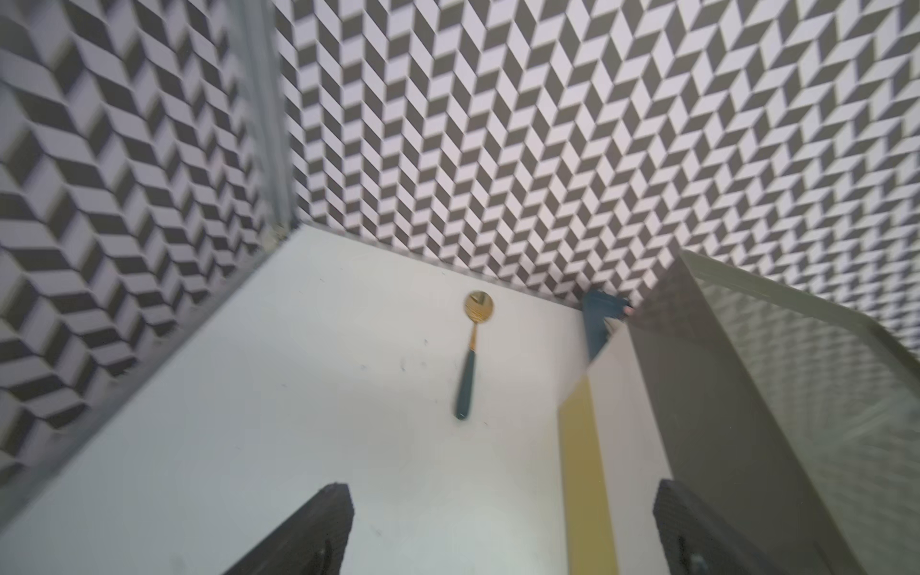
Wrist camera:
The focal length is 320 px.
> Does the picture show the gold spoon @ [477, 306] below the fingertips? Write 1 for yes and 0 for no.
0
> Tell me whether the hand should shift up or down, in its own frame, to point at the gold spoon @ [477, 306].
down
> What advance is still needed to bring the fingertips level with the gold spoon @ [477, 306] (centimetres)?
34.5
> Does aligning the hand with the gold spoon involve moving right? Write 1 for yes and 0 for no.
0
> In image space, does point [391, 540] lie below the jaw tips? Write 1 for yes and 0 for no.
1
